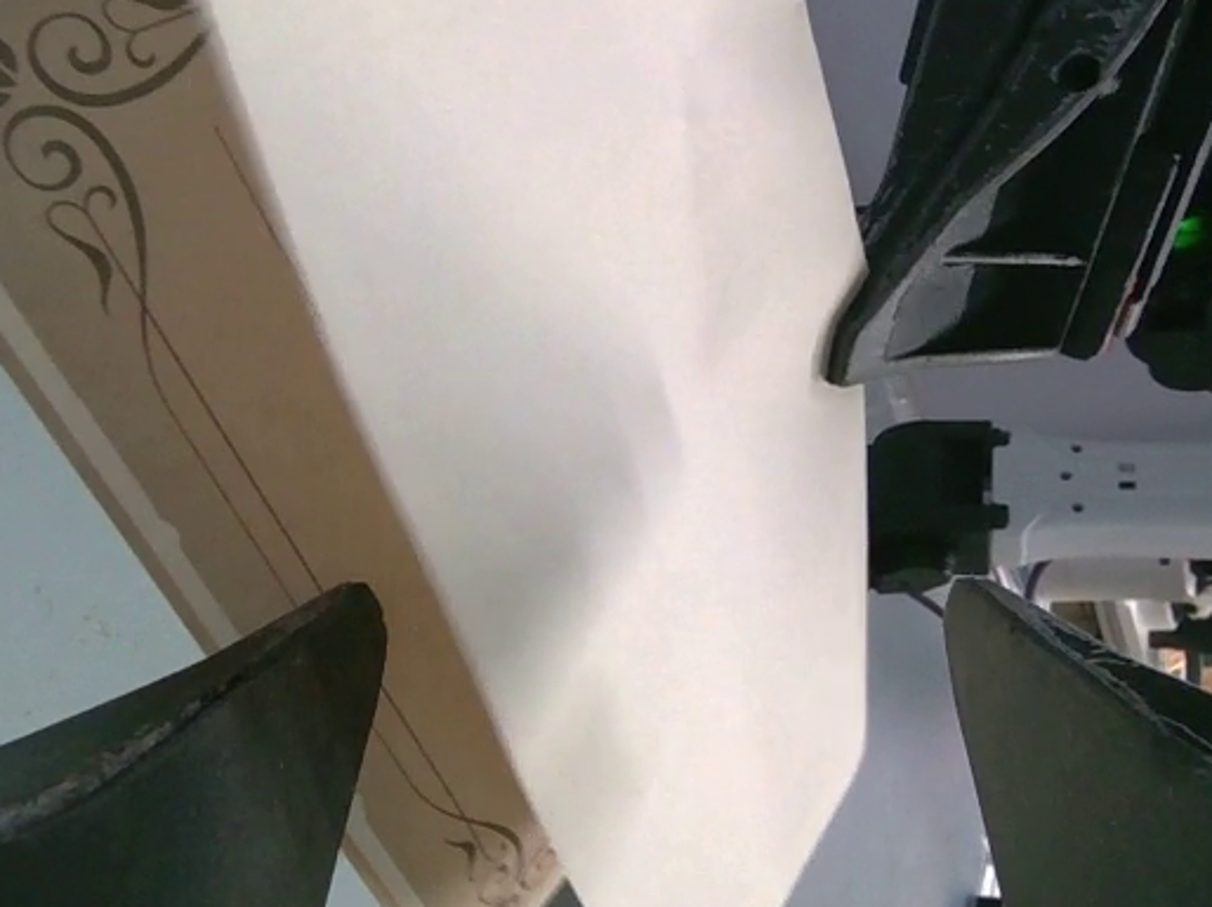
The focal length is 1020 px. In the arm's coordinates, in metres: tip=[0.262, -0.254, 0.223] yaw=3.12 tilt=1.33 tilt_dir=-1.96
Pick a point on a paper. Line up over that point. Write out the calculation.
Paper: at (659, 611)
Going straight down, the gripper lands at: (613, 611)
Gap right in the picture: about 0.011 m
Gap up in the picture: about 0.000 m
Picture right, in the arm's axes = (cos(yaw), sin(yaw)) = (cos(3.12), sin(3.12)) = (-1.000, 0.022)
Picture up, in the arm's axes = (-sin(yaw), cos(yaw)) = (-0.022, -1.000)
Move = gap right * picture right + gap up * picture up = 0.011 * (-1.000, 0.022) + 0.000 * (-0.022, -1.000) = (-0.011, 0.000) m
Target = tip + move = (0.262, -0.254) + (-0.011, 0.000) = (0.251, -0.254) m
Length of the move = sqrt((-0.011)^2 + 0.000^2) = 0.011 m
Already lined up (within 0.02 m)? 0.011 < 0.02, so yes
